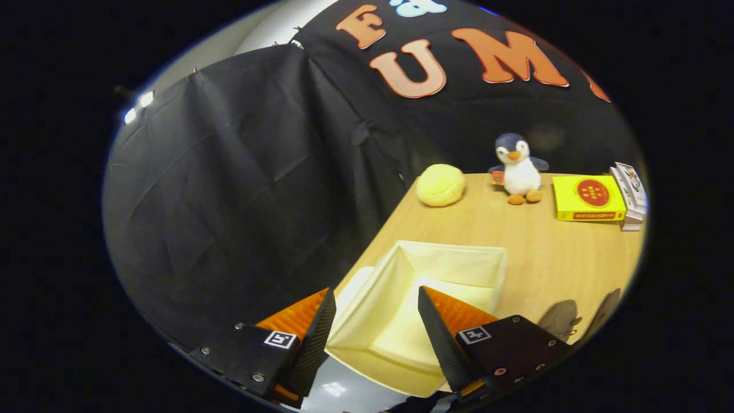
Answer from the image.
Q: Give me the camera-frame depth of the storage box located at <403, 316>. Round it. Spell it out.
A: thirty-four centimetres
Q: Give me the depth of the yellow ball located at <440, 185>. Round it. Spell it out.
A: fifty-four centimetres
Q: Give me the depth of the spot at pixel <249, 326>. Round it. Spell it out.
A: six centimetres
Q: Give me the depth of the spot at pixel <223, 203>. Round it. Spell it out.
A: fifty-six centimetres
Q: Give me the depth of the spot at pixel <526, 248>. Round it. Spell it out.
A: thirty-three centimetres
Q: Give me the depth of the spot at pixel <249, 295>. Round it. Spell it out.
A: sixty-one centimetres
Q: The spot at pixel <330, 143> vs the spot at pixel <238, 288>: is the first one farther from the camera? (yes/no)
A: yes
